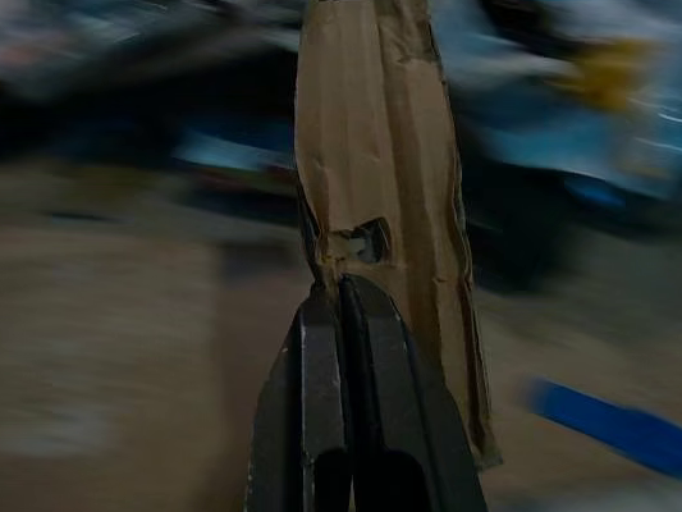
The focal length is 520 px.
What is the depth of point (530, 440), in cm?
15.9
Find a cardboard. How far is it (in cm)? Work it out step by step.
Pixel: (376, 152)
Edge pixels: (315, 243), (461, 222)
Size in pixels = sqrt((461 - 315)^2 + (243 - 222)^2) = 148 px
Physical size: about 3.8 cm
Distance = focal length * physical size / size in pixels = 520 * 3.8 / 148 = 13.4 cm
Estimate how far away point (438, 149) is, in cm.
13.8
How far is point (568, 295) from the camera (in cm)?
20.9
